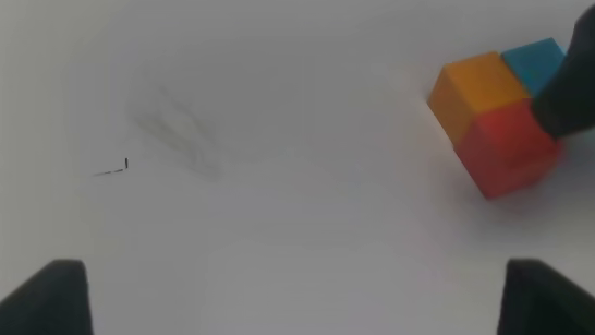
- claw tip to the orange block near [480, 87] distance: 291 mm
